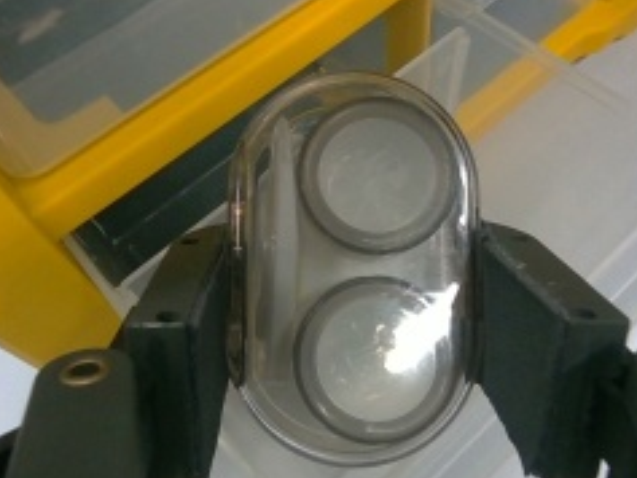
Say which is nearer to the lens: pixel (374, 285) or pixel (154, 63).
[1] pixel (374, 285)
[2] pixel (154, 63)
Answer:
1
which of pixel (388, 234) and pixel (522, 76) does the camera see from farther away
[1] pixel (388, 234)
[2] pixel (522, 76)
Answer:
2
Tell me the distance from the viewpoint to pixel (412, 194).
[1] 38.3 cm
[2] 8.5 cm
[3] 4.0 cm
[4] 18.1 cm
Answer:
2
Tell me the distance from the viewpoint to pixel (71, 159).
[1] 22.9 cm
[2] 12.2 cm
[3] 6.5 cm
[4] 43.0 cm
Answer:
2
How far away does pixel (463, 30) sit from the point where this was shot?
[1] 27.2 cm
[2] 15.7 cm
Answer:
2
Give the 3D distance separating pixel (154, 63) and pixel (388, 234).
[1] 3.7 cm
[2] 6.9 cm
Answer:
2
